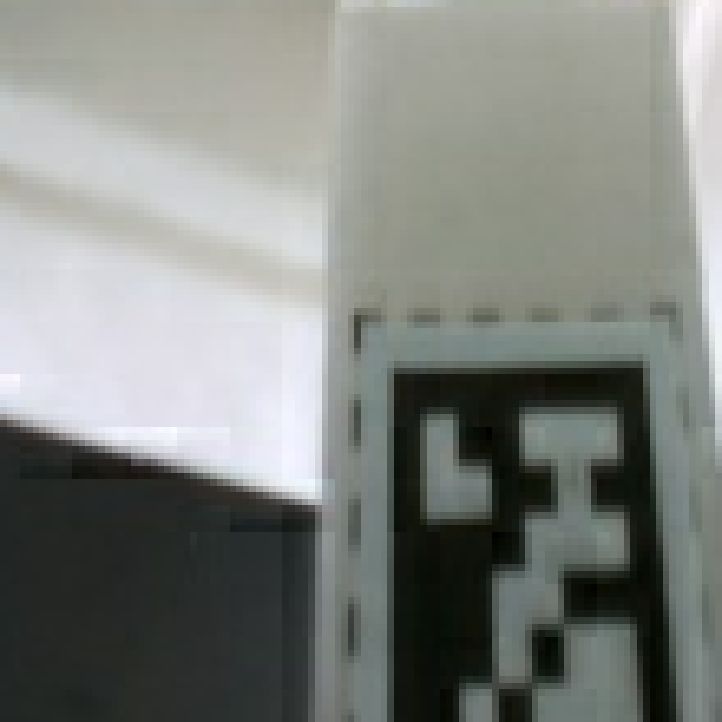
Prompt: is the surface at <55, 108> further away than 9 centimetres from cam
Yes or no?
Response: yes

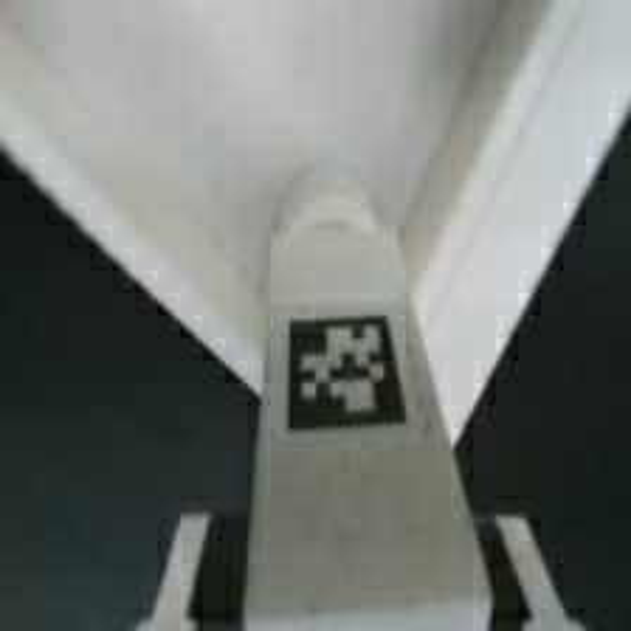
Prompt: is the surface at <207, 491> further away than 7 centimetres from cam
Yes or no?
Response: yes

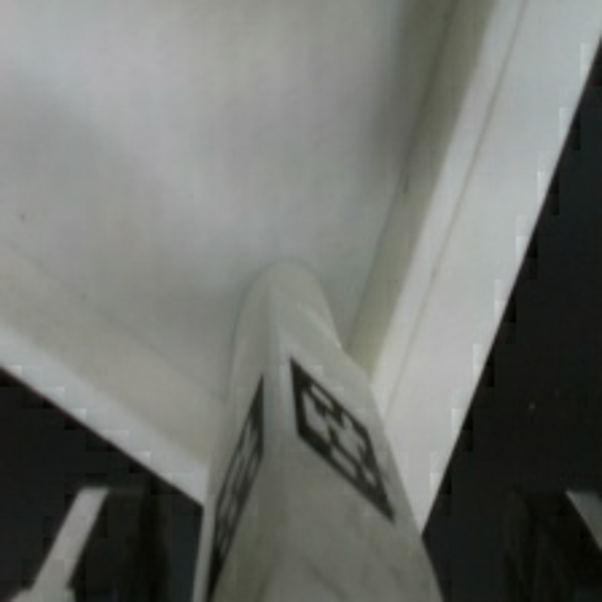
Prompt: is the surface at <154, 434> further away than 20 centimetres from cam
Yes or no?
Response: no

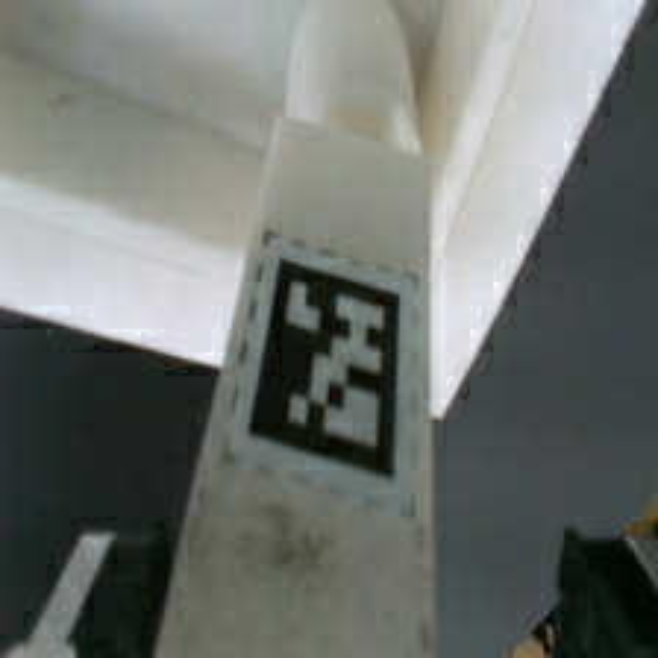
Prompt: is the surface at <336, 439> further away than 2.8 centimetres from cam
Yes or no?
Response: yes

